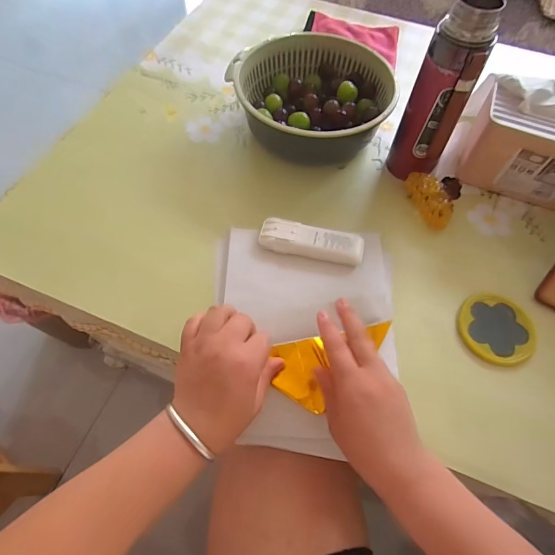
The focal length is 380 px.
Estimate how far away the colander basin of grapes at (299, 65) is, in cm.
56.8
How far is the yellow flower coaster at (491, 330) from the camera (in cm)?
42.8
